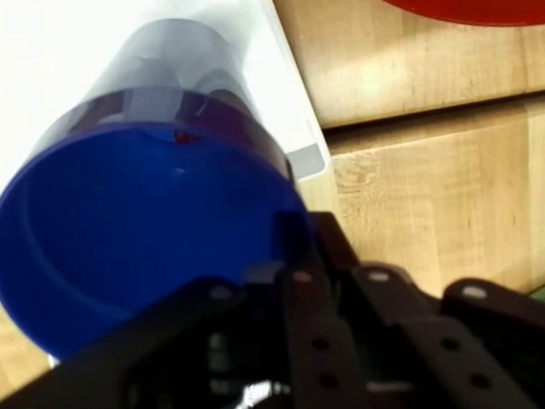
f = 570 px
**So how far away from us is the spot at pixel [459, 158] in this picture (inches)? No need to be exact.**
13

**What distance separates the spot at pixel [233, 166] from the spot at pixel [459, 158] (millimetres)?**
161

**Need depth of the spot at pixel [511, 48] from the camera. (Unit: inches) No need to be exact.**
12

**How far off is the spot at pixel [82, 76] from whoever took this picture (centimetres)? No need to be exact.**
31

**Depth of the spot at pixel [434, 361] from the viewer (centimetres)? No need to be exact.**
10

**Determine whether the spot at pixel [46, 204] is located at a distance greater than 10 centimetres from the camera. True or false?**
True.

